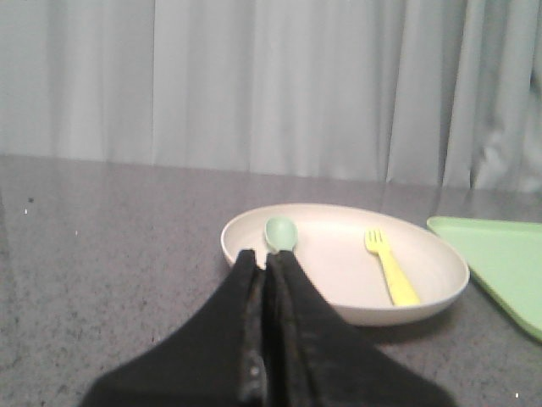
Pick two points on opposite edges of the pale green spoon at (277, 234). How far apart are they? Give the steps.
Actual span ≈ 3.5 cm
Edge pixels: (265, 236), (296, 231)
Apparent span = √((296 − 265)² + (236 − 231)²) = 31 px
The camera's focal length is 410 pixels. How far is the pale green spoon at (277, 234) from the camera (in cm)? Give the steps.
Depth = focal length × actual span ÷ apparent span = 410 × 3.5 ÷ 31 = 46.3 cm
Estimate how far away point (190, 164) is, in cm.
78.5
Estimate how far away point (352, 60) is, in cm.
73.4
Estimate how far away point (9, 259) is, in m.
0.380
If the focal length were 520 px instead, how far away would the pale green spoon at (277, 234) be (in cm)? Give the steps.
Depth = focal length × actual span ÷ apparent span = 520 × 3.5 ÷ 31 = 58.7 cm
